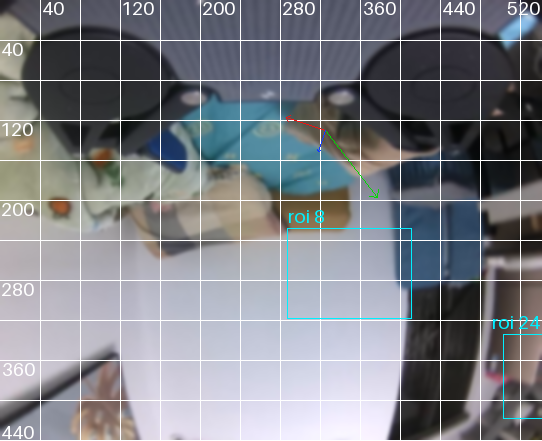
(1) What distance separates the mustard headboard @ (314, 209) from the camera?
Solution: ~1148 mm
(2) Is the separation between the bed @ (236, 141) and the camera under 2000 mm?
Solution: Yes
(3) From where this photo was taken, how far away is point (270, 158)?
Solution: ~783 mm
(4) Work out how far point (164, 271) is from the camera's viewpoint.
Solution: ~1244 mm
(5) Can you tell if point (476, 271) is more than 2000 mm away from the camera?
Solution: No
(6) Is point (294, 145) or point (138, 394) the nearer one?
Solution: Point (294, 145)
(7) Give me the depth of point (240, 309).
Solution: ~1239 mm
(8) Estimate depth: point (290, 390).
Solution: ~1199 mm
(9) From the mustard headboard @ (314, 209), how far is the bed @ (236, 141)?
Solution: ~589 mm
